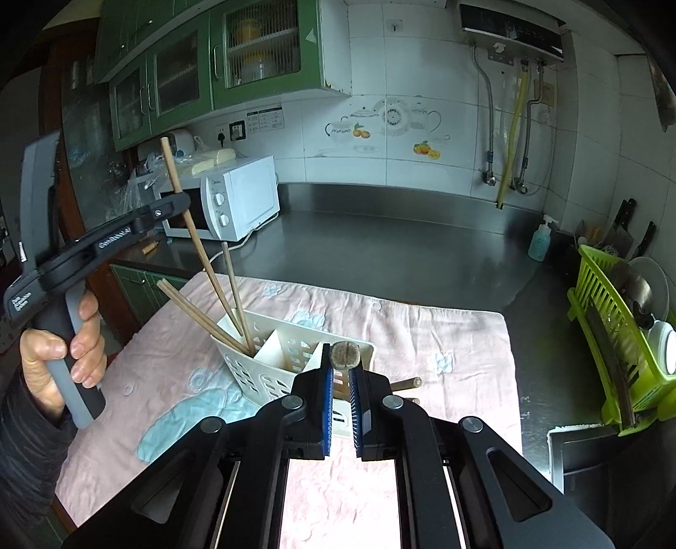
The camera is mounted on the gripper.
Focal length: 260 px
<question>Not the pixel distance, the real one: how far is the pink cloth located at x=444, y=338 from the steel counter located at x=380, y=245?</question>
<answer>They're about 405 mm apart.</answer>
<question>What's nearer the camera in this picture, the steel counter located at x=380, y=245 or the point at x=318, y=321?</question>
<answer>Looks like the point at x=318, y=321.</answer>
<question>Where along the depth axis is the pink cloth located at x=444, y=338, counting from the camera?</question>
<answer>The pink cloth located at x=444, y=338 sits about 454 mm away.</answer>
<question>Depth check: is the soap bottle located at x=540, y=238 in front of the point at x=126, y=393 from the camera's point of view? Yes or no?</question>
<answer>No.</answer>
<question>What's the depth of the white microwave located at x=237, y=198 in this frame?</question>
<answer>I'd say 767 mm.</answer>
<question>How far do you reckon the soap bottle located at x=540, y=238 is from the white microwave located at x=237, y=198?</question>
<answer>Close to 1018 mm.</answer>
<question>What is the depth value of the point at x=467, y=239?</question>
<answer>The point at x=467, y=239 sits about 817 mm away.</answer>
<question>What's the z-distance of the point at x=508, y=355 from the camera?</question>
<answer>About 400 mm.</answer>
